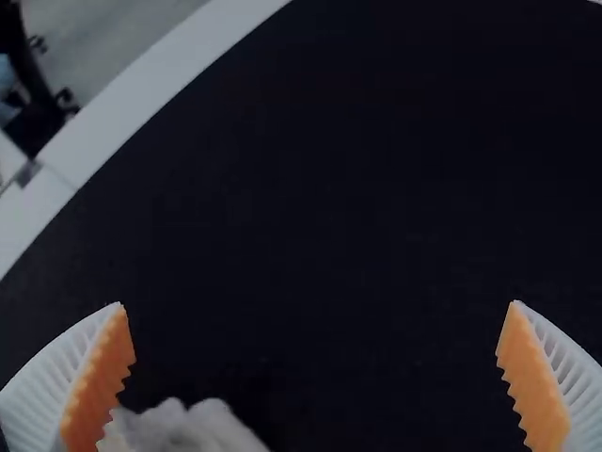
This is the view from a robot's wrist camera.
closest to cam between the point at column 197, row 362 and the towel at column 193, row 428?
The towel at column 193, row 428.
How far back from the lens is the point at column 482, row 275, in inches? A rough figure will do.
13 inches.
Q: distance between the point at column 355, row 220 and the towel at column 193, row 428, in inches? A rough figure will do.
7 inches.
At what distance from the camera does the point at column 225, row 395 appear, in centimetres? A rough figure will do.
32 centimetres.
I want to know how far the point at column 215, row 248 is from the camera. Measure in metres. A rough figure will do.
0.41 metres.
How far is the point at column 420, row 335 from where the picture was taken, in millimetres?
306 millimetres.
